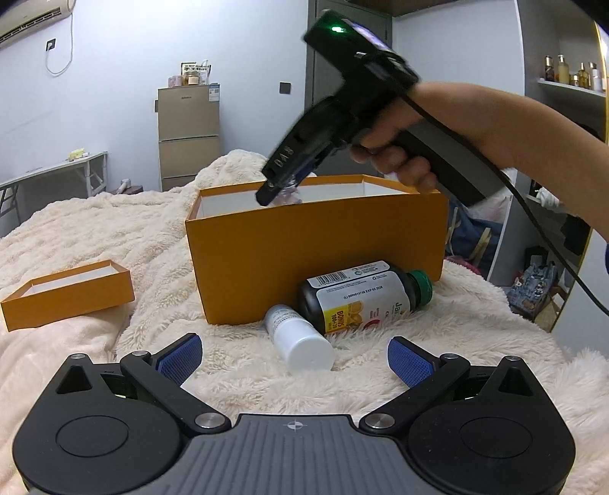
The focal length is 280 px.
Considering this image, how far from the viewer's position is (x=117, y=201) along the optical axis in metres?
1.094

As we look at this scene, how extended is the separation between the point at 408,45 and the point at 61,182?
9.438 feet

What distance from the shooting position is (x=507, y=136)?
0.475ft

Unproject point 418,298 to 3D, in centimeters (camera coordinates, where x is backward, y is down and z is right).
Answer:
(-26.9, 2.7, 12.5)

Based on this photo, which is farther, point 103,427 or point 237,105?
point 237,105

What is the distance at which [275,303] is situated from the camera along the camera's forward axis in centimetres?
28.1

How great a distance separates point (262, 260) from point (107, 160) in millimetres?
2136

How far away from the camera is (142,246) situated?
1.970 feet

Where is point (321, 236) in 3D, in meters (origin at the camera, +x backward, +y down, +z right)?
(-0.267, -0.033, 0.025)

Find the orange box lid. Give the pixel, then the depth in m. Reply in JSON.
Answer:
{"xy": [67, 293], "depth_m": 0.313}

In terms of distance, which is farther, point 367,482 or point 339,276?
point 339,276

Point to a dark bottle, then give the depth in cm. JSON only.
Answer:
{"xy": [361, 295], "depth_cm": 24.2}

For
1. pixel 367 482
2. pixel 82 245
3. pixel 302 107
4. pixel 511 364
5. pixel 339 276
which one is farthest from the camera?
pixel 302 107

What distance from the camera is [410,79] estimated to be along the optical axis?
0.149 metres

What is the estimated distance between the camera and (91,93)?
139.0cm

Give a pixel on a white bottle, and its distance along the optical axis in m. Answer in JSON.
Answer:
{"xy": [298, 339], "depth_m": 0.176}

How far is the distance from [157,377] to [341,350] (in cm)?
14.7

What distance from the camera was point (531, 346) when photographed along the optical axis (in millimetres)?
152

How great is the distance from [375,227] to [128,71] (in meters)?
2.230

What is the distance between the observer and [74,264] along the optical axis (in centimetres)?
58.5
